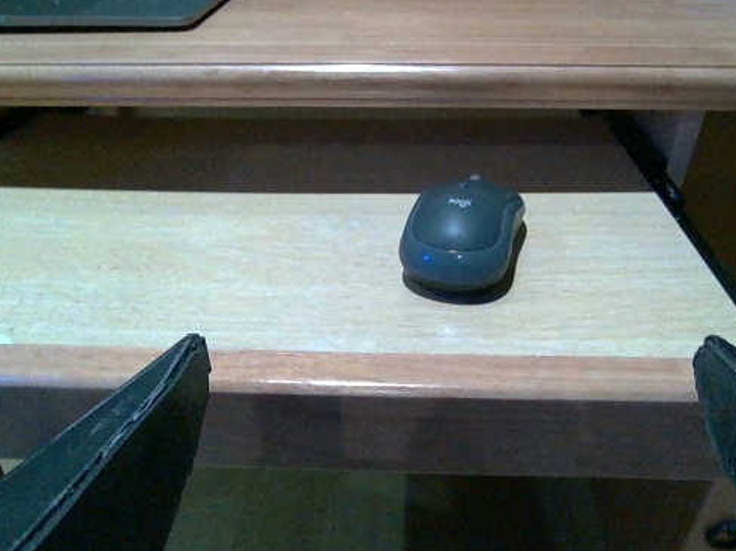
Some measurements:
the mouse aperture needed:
52 millimeters
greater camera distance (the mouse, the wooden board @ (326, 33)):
The wooden board
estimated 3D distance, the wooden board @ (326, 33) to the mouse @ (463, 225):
206 millimeters
